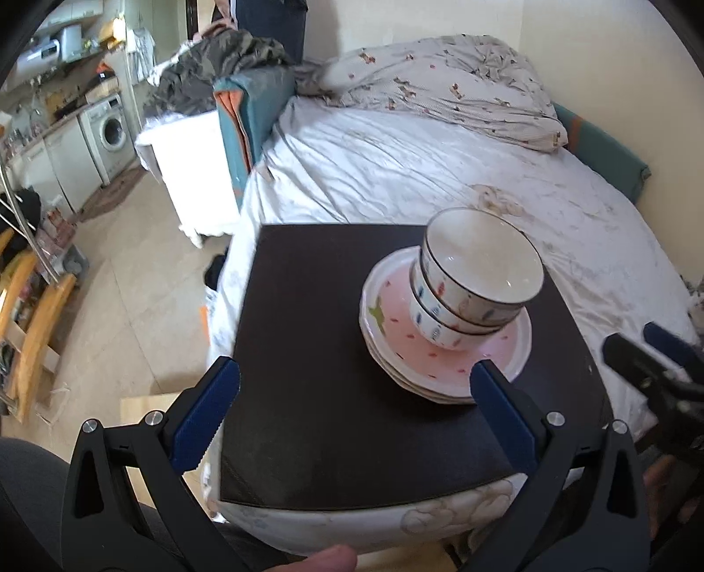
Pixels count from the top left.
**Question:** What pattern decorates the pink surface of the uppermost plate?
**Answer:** Small red strawberry-like marks

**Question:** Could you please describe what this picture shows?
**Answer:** A gripper is positioned before a dark surface holding stacked dishes, with a bed covered in pale linen behind it and a kitchen area with a washing machine to the left.

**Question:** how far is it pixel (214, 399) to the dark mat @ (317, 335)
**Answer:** 217 millimeters

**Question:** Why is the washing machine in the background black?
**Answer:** The washing machine is white rather than black.

